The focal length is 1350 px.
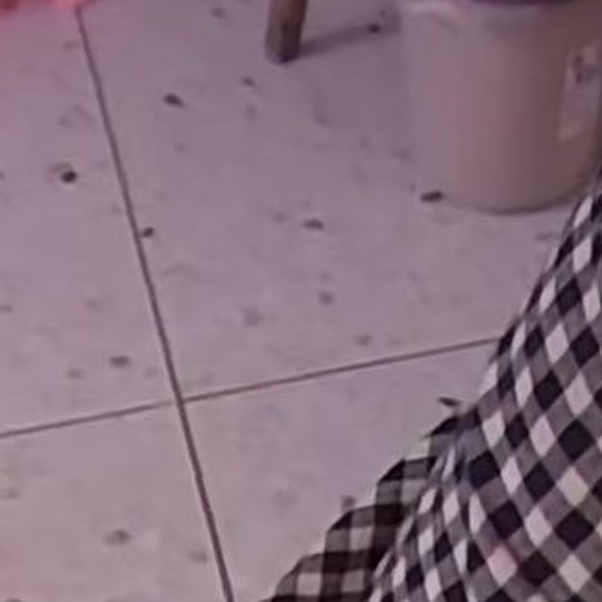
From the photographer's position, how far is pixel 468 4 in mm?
1221

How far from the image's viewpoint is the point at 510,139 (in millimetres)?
1346

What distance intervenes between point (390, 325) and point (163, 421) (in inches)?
9.36

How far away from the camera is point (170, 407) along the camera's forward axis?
1238 millimetres

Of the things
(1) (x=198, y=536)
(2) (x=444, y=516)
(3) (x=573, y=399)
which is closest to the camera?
(3) (x=573, y=399)

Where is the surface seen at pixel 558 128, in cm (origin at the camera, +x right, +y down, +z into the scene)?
(25.5, -16.9, 135.6)

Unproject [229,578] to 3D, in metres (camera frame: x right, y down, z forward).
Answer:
(-0.057, 0.223, 1.069)

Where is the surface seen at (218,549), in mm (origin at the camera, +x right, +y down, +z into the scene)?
(-67, 203, 1094)

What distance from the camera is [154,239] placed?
1.408 meters

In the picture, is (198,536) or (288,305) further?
(288,305)

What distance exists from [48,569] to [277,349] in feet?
1.054

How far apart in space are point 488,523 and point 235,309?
105.8 centimetres

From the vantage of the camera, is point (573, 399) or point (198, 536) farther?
point (198, 536)

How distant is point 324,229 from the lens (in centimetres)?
141.8

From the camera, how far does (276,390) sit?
4.071 feet

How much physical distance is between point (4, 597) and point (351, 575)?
31.02 inches

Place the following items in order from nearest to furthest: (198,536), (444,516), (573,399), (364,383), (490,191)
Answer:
1. (573,399)
2. (444,516)
3. (198,536)
4. (364,383)
5. (490,191)

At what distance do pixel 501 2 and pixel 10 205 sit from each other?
1.891 feet

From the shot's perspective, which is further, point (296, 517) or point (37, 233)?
point (37, 233)

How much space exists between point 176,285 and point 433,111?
340mm

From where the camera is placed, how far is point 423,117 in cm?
150.5

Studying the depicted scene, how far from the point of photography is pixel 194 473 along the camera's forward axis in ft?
3.806

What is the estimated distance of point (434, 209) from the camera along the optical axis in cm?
143.1
